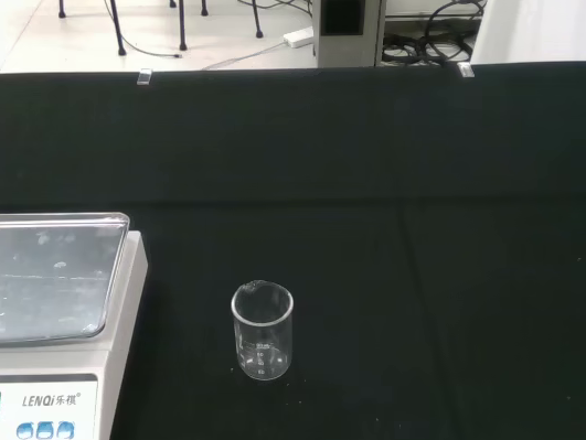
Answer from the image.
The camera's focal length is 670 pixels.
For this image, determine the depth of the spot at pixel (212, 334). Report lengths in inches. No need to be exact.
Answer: 25 in from the camera.
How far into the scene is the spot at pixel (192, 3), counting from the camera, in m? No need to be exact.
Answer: 3.00 m from the camera.
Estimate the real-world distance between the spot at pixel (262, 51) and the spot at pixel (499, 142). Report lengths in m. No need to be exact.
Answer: It's about 1.88 m.
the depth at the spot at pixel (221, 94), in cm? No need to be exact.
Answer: It's 99 cm away.
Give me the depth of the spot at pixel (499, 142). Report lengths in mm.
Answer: The depth is 897 mm.
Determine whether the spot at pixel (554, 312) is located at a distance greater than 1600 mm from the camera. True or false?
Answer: False
